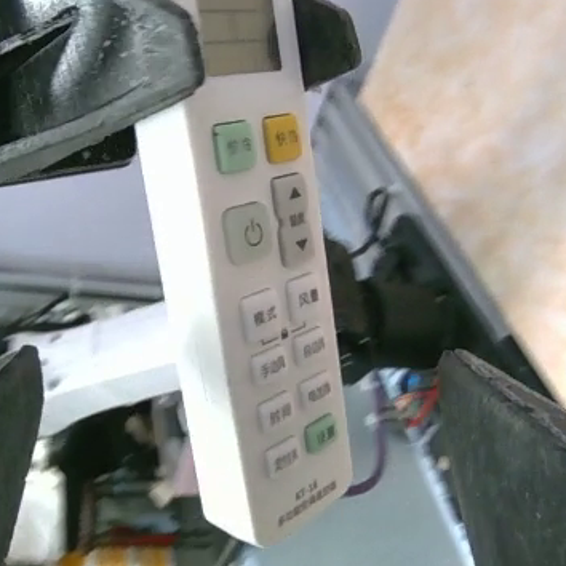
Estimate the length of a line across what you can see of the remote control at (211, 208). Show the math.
True size ~ 3.8 cm
Endpoints: (150, 216), (317, 195)
Size in pixels = sqrt((317 - 150)**2 + (216 - 195)**2) = 168 px
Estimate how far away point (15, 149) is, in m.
0.151
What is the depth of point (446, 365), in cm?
14.5
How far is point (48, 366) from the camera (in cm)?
47.6
